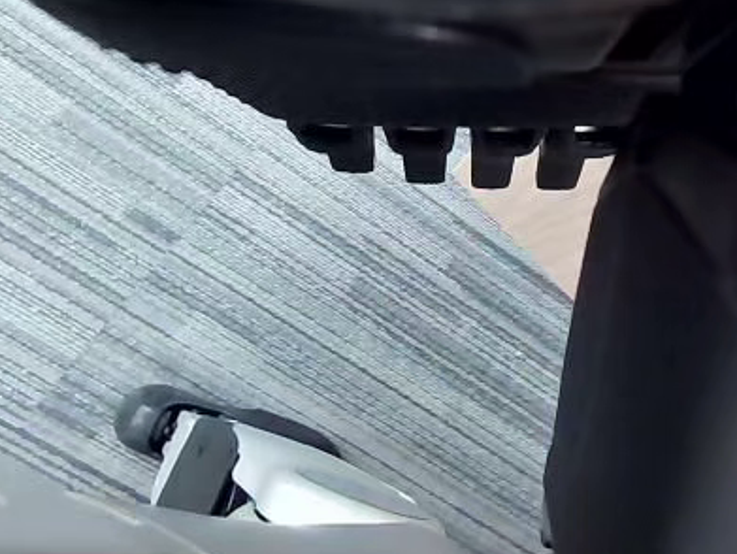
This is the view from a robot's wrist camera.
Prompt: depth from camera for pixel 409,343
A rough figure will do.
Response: 22 inches

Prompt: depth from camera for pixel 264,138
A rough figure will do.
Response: 23 inches

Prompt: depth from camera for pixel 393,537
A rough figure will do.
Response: 7 inches

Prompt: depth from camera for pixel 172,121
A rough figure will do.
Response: 22 inches

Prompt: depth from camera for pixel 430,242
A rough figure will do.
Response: 23 inches

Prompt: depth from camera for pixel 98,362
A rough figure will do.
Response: 21 inches

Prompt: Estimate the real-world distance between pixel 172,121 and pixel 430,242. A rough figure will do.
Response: 11 inches

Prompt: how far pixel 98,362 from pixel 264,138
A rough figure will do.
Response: 10 inches

